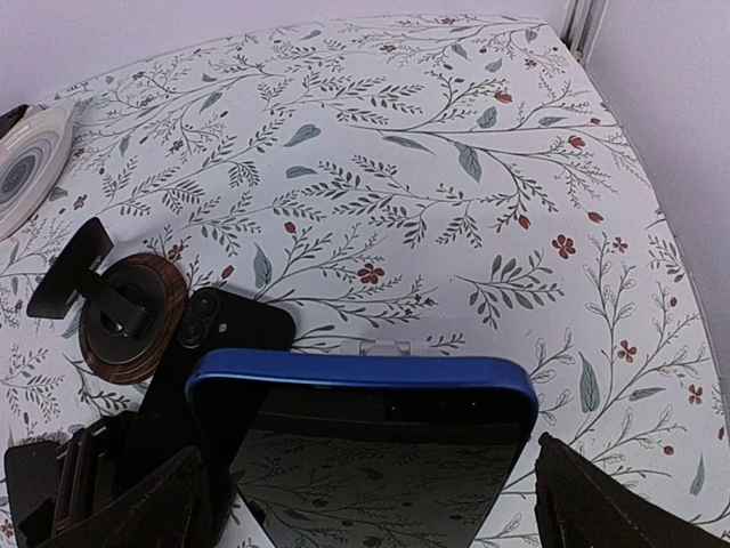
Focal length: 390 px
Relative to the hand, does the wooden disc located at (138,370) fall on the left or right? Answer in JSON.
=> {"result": "left"}
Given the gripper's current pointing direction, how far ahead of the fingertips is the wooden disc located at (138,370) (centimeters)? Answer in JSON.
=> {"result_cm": 9.9}
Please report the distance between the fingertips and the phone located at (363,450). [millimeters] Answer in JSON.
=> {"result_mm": 27}
